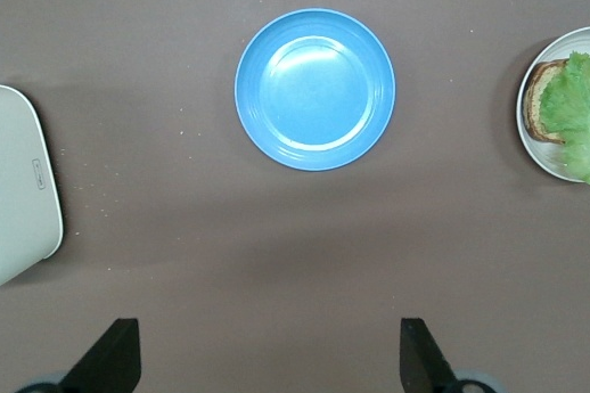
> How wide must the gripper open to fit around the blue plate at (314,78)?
Approximately 19.9 cm.
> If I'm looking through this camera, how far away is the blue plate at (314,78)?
Approximately 56.1 cm.
